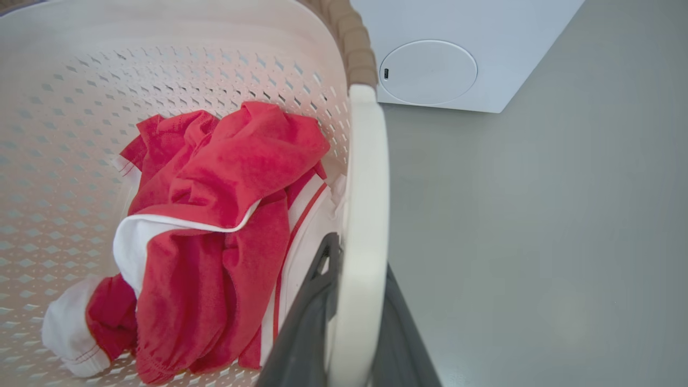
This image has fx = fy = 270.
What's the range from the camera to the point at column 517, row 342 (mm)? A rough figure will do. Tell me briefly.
About 191 mm from the camera.
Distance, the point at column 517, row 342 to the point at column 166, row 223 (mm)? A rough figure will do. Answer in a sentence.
They're about 243 mm apart.
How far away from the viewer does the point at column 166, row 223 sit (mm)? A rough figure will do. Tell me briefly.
Roughly 138 mm.
